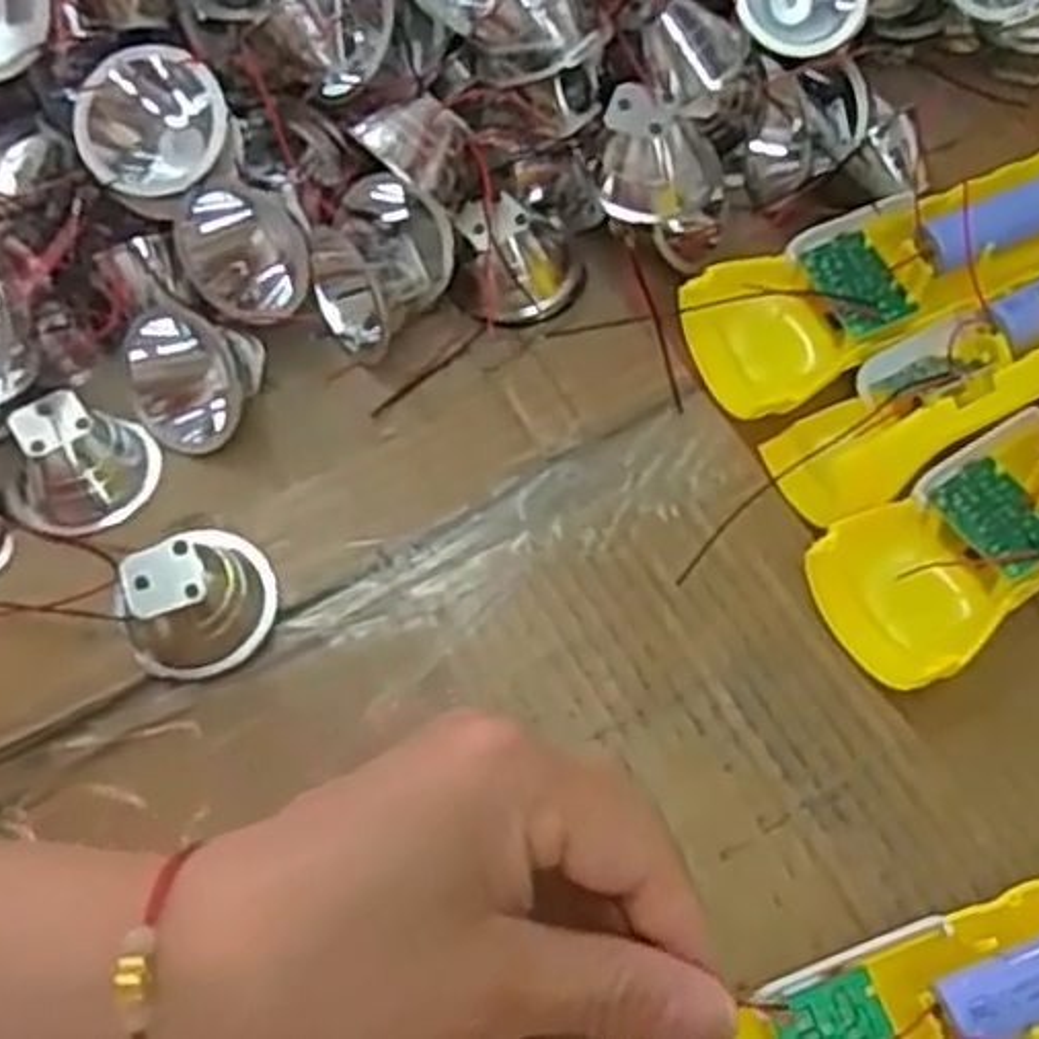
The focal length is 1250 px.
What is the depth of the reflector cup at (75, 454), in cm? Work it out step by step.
Endpoints: (21, 467), (163, 466)
Real size ~ 4.3 cm
Size in pixels = sqrt((163 - 21)**2 + (467 - 466)**2) = 142 px
Distance = focal length * real size / size in pixels = 1250 * 4.3 / 142 = 37.9 cm
